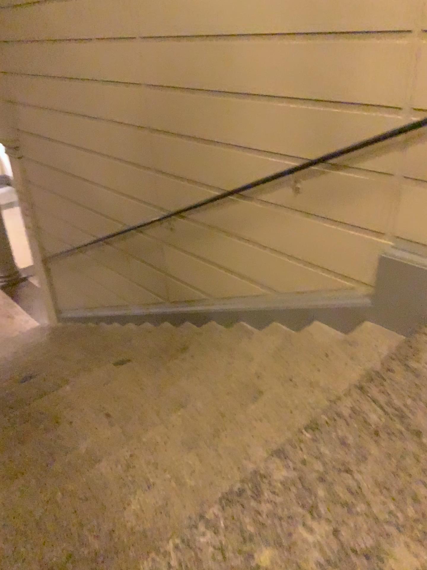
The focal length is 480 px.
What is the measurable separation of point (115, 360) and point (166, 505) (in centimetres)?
208

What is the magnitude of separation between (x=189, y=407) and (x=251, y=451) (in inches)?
22.8

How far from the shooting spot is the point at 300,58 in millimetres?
2387

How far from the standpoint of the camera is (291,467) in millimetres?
1601

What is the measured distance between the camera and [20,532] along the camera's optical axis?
5.76ft

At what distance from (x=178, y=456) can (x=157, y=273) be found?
245 cm

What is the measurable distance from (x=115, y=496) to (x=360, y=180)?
71.6 inches

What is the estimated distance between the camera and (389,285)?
7.95 feet

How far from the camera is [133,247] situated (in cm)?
439

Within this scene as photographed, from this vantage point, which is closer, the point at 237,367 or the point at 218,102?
the point at 237,367

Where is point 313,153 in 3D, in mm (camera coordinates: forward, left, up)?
(2541, -539, 667)

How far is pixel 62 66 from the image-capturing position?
4.13 m

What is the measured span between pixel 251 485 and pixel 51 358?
11.1 feet

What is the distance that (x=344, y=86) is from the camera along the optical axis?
2.26 metres

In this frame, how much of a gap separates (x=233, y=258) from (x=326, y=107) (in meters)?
1.29

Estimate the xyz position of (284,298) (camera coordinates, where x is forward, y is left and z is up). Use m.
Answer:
(3.09, -0.47, -0.13)

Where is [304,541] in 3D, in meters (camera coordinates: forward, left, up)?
(1.36, -0.26, -0.75)

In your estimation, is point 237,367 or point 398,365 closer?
point 398,365

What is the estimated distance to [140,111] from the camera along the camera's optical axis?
355 centimetres

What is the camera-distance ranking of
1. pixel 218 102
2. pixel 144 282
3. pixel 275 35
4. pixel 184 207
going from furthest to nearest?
pixel 144 282 → pixel 184 207 → pixel 218 102 → pixel 275 35

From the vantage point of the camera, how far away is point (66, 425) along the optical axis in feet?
8.77

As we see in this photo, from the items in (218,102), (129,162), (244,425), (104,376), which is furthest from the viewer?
(129,162)
